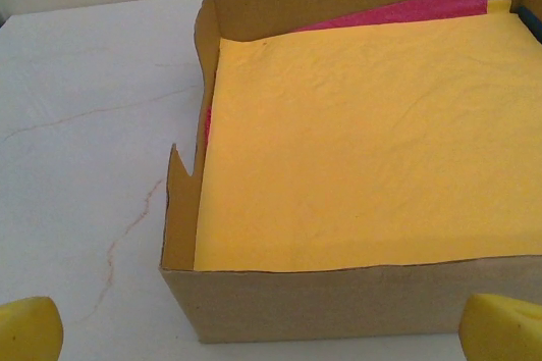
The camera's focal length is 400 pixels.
gripper translation to the red sheet @ (415, 7) (millimetres; use signs: + is right and up and forward): 106, 53, 218
the yellow sheet @ (374, 148) offset from gripper (L/R) (millimetres; positive means right): 59
forward reach from the fingertips to the open cardboard box @ (333, 306) (millimetres): 27
the yellow sheet @ (374, 148) ahead of fingertips along the gripper's pointing direction (millimetres): 117
